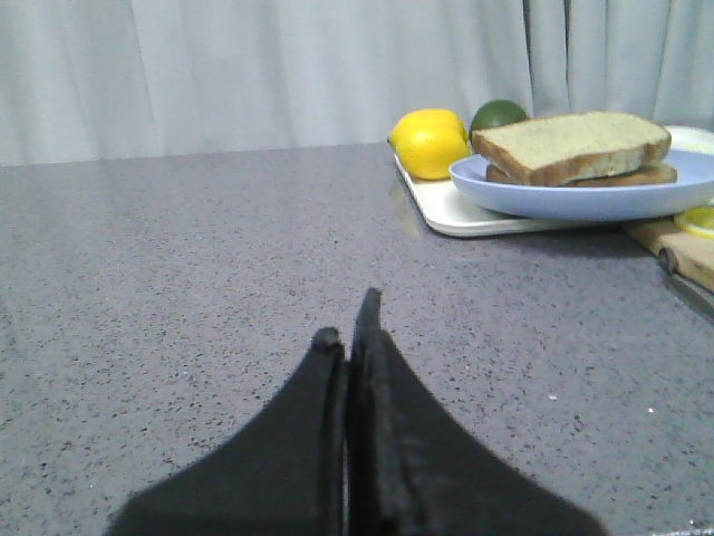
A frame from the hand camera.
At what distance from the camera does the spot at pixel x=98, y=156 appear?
around 75.5 centimeters
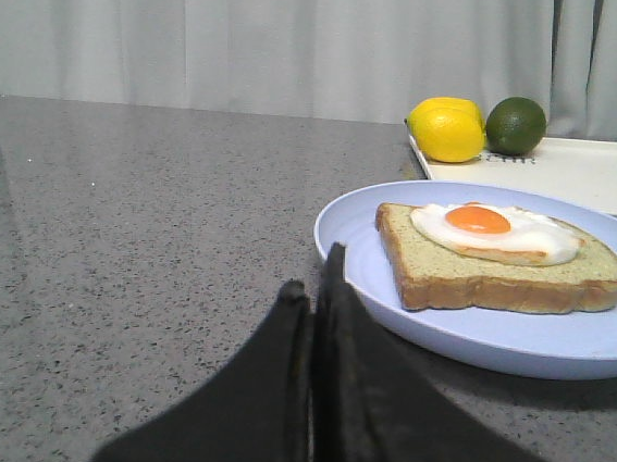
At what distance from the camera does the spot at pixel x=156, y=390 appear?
around 24.0 centimeters
